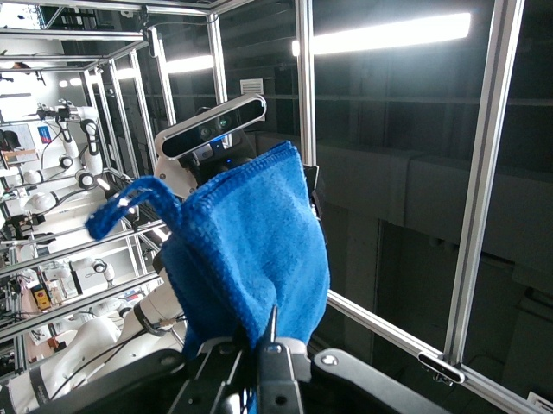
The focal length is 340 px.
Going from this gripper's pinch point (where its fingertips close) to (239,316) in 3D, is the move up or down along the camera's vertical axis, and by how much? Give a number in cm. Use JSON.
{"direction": "up", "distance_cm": 2.3}

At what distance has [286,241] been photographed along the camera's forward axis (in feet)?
0.533

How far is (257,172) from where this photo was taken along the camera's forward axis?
0.153 meters

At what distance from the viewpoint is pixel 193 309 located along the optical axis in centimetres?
13.4

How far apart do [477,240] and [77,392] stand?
2.843 ft

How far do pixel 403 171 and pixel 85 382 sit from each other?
205.4 centimetres

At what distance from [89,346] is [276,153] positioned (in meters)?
0.881

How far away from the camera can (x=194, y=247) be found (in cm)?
11.9

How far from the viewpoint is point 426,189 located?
2142mm

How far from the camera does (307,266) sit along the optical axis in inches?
6.97

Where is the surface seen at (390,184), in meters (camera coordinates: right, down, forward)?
(0.778, -0.187, 2.346)

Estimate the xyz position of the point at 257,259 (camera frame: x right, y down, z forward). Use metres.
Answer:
(-0.010, 0.021, 0.146)

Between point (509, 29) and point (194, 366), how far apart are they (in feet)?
2.738

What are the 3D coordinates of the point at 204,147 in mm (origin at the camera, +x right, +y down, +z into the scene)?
(-77, -65, 344)

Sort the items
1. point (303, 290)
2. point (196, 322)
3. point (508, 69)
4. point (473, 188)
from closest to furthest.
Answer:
point (196, 322), point (303, 290), point (508, 69), point (473, 188)

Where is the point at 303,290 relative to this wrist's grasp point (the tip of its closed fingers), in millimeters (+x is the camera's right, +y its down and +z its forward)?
(23, -20, 12)

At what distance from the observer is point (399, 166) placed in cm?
224.5

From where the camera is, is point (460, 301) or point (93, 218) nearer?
point (93, 218)

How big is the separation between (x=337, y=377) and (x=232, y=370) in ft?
0.111

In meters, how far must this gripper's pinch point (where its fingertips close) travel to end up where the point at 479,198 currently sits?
0.755

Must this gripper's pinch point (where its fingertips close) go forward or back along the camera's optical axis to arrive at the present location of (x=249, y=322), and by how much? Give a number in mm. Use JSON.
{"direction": "back", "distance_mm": 40}

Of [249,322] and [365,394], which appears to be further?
[249,322]

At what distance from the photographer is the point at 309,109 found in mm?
1127

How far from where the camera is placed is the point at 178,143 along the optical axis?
32.6cm

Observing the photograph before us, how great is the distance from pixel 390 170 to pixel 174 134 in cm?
217.6

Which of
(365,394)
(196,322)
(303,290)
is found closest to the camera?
(365,394)

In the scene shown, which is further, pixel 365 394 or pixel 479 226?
pixel 479 226
